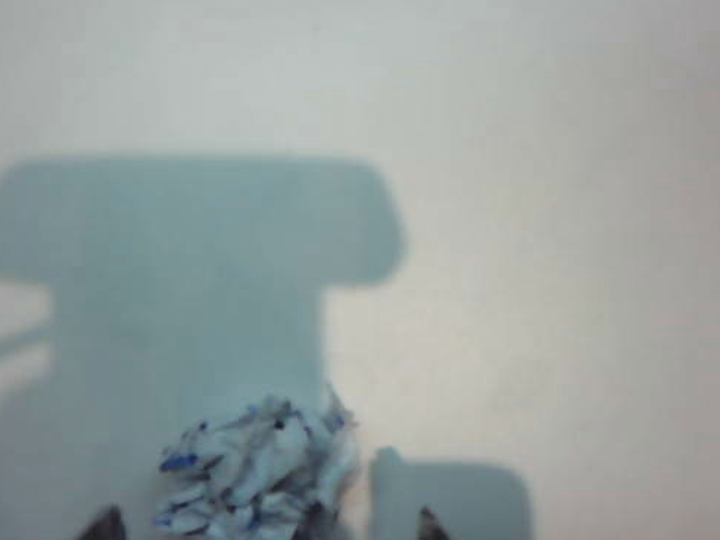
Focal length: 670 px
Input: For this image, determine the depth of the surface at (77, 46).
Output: About 13.5 cm
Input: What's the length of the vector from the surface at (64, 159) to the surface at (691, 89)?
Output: About 12.7 cm
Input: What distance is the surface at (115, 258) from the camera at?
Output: About 13.4 cm
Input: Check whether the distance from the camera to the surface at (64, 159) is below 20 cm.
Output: Yes
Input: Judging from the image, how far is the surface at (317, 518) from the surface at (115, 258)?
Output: About 6.4 cm
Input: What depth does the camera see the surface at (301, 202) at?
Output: About 13.4 cm
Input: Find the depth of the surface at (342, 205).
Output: About 13.4 cm
